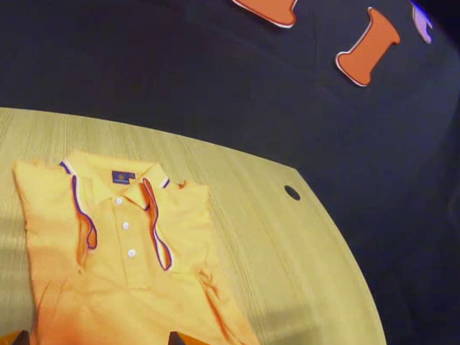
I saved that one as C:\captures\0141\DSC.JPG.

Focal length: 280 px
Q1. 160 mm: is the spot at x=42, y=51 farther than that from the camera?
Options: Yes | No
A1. Yes

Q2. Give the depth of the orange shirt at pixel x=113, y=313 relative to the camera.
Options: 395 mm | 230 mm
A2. 230 mm

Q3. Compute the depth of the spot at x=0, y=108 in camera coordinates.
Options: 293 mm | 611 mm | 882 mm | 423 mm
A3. 423 mm

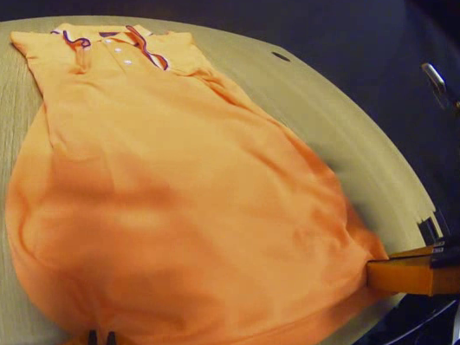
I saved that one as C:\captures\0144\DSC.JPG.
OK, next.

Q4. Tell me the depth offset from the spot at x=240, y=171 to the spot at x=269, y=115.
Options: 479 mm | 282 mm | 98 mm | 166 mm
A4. 98 mm

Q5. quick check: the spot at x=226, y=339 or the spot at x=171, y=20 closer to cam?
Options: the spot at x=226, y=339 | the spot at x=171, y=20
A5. the spot at x=226, y=339

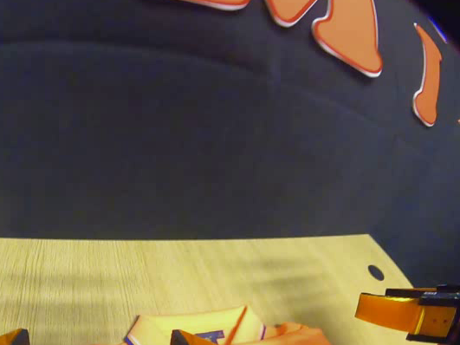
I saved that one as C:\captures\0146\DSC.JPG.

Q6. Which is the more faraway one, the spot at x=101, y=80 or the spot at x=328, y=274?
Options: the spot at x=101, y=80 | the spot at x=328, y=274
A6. the spot at x=328, y=274

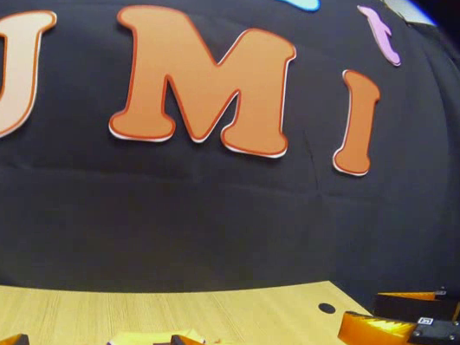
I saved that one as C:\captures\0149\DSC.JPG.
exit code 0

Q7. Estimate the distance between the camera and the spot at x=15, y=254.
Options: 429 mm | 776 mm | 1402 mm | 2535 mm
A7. 429 mm

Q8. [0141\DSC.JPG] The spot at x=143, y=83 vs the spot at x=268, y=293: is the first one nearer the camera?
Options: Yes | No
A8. No

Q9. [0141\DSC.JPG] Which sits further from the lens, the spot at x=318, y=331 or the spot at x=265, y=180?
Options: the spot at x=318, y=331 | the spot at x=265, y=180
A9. the spot at x=265, y=180

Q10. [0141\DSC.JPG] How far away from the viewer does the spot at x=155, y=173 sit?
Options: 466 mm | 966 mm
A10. 466 mm

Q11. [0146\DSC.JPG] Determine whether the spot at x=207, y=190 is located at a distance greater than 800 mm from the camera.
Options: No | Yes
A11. No

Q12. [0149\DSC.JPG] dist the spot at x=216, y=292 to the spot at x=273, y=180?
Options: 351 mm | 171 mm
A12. 351 mm

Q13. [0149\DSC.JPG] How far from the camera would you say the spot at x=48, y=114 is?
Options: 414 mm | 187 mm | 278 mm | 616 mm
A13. 414 mm

